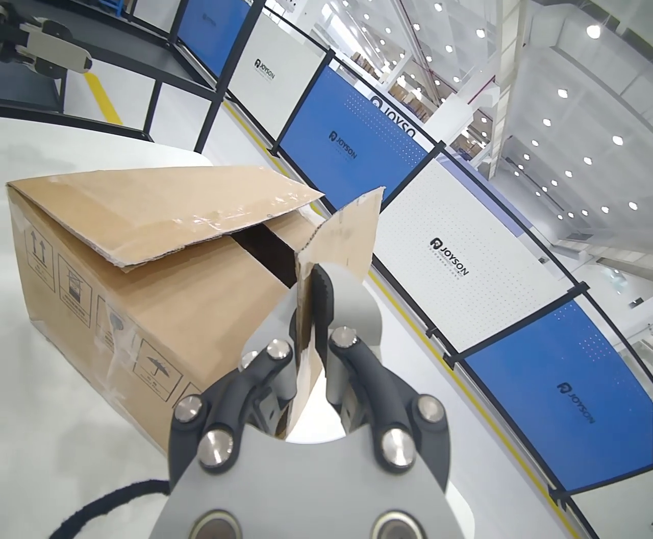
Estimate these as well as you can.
The spot at (581, 282) is how far from the camera, in m? A rough figure will do. Number only. 1.6
Check whether the distance from the camera to the spot at (393, 181) exceeds 5 m. Answer yes or no. no
is the spot at (470, 175) closer than 1.2 m to the camera
Answer yes or no. no
